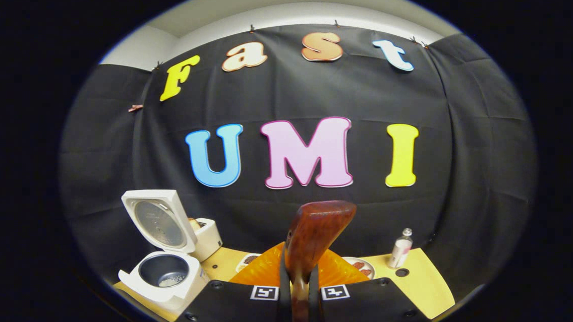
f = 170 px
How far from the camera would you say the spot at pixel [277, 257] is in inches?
3.9
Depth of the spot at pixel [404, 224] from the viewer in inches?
21.9
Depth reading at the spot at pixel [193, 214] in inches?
26.6
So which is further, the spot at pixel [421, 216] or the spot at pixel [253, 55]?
spot at pixel [253, 55]
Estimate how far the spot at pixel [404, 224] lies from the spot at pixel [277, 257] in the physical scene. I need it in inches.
30.2
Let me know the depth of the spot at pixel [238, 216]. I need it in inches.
26.8
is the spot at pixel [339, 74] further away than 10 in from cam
Yep.
